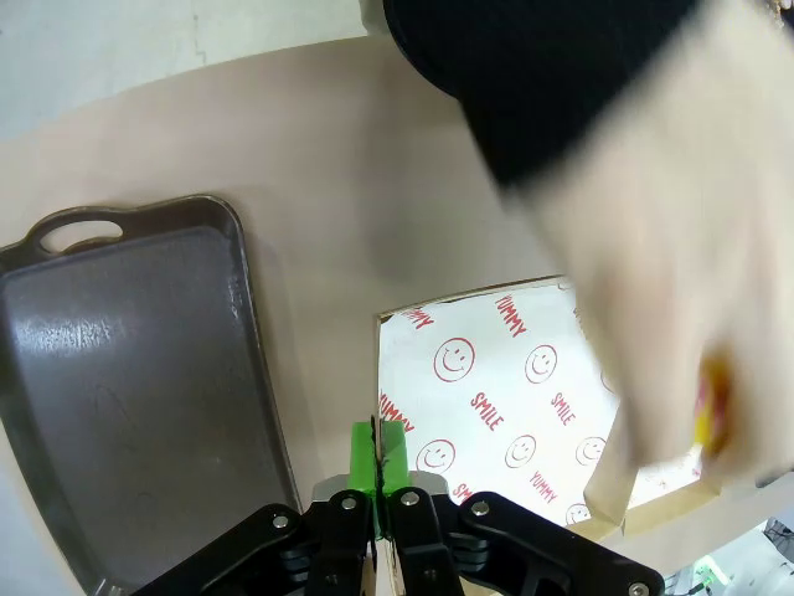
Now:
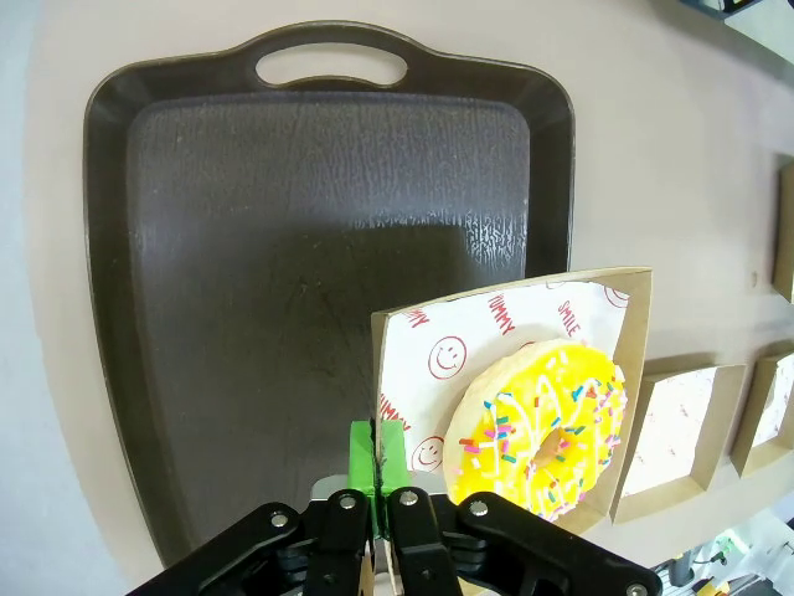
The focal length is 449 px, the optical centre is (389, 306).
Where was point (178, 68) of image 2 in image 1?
[2, 256]
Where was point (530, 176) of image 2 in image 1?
[238, 283]
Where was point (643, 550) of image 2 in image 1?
out of view
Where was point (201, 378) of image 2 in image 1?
[65, 452]
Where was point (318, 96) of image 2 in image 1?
[81, 256]
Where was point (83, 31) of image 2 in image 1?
out of view
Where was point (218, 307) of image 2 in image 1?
[62, 406]
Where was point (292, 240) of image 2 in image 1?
[88, 360]
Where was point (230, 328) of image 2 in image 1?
[71, 420]
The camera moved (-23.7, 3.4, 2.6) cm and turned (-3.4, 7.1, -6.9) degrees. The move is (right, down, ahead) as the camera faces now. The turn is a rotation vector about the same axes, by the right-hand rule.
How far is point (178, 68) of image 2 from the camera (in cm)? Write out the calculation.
In image 1: (2, 256)
Lens distortion: too large to triangulate
Estimated depth ≈ 20.9 cm
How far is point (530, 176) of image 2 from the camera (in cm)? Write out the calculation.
In image 1: (238, 283)
Lens distortion: too large to triangulate
Estimated depth ≈ 27.4 cm
